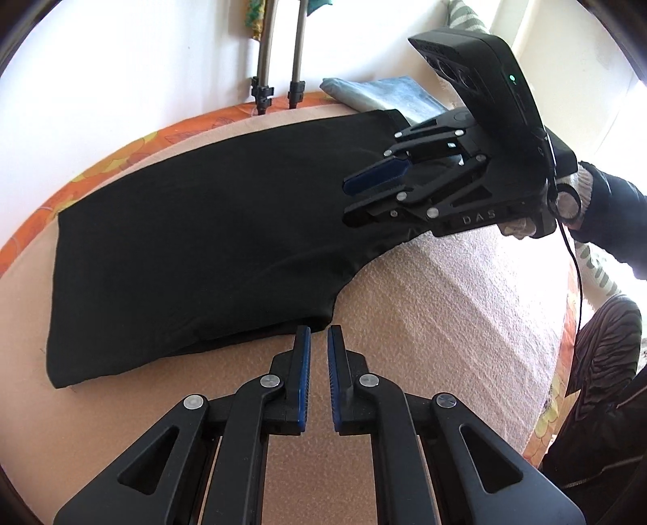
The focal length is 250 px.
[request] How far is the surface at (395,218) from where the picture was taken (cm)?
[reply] In camera coordinates, the surface at (395,218) has a depth of 13.5 cm.
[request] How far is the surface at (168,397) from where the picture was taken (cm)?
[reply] In camera coordinates, the surface at (168,397) has a depth of 11.6 cm.
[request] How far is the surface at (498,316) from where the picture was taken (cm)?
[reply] In camera coordinates, the surface at (498,316) has a depth of 17.3 cm.
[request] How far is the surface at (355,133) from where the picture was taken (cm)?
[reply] In camera coordinates, the surface at (355,133) has a depth of 26.8 cm.
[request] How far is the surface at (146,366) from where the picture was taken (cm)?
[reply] In camera coordinates, the surface at (146,366) has a depth of 12.3 cm.
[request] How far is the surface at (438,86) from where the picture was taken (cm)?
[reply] In camera coordinates, the surface at (438,86) has a depth of 53.0 cm.
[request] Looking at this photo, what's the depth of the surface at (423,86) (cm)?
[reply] The estimated depth of the surface at (423,86) from the camera is 52.6 cm.
